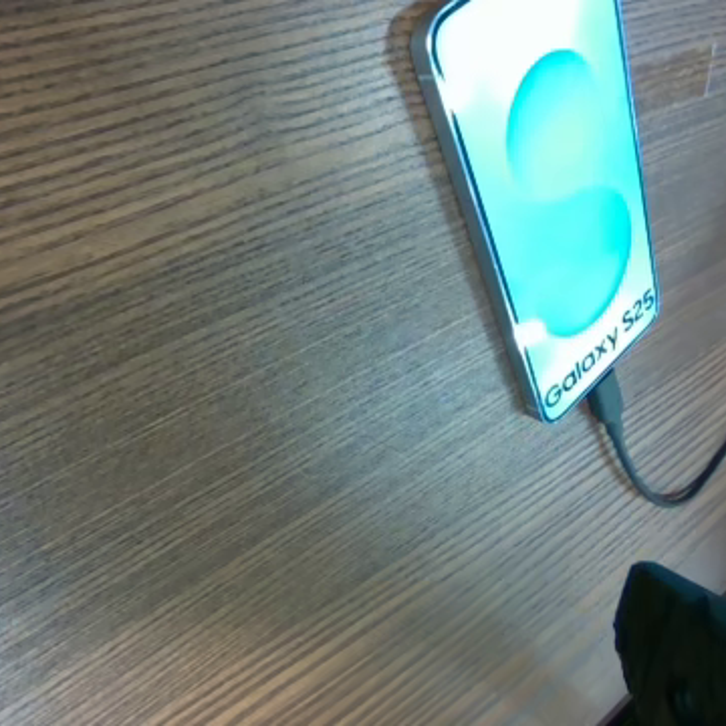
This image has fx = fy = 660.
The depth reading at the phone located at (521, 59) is 169 mm.
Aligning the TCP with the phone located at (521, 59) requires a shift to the right.
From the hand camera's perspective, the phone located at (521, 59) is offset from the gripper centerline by 69 mm up.
